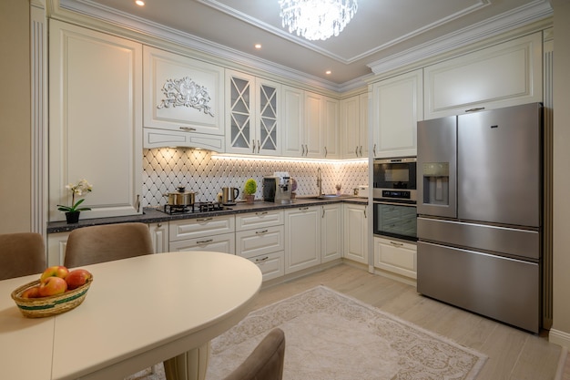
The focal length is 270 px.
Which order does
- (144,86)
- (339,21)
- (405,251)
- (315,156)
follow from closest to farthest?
(339,21)
(144,86)
(405,251)
(315,156)

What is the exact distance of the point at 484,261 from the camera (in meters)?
2.37

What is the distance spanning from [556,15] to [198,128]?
3019mm

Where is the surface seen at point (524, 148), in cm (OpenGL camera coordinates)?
(186, 33, -213)

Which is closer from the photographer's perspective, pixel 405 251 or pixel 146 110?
pixel 146 110

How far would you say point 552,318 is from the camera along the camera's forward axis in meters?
2.14

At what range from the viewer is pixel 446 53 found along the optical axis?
2771 mm

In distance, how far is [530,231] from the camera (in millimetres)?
2129

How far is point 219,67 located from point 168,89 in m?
0.65

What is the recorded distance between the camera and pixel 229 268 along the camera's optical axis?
4.15 feet

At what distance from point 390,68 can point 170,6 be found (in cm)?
241

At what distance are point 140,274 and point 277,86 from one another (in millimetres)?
2886

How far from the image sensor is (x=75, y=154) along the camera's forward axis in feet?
7.08

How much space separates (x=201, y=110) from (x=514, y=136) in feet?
9.11

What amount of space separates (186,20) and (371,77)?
2.22 meters

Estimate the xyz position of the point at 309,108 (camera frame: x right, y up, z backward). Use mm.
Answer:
(335, 1126, -3812)

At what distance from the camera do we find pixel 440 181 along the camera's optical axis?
267 cm

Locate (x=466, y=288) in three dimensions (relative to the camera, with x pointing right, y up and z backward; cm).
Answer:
(164, -89, -247)

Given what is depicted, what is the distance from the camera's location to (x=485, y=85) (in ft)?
8.22

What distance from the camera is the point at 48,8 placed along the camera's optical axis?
2000 mm

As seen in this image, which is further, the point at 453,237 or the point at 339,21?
the point at 453,237

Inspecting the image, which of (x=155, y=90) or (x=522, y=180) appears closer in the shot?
(x=522, y=180)

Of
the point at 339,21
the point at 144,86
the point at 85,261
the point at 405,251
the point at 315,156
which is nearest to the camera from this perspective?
the point at 85,261
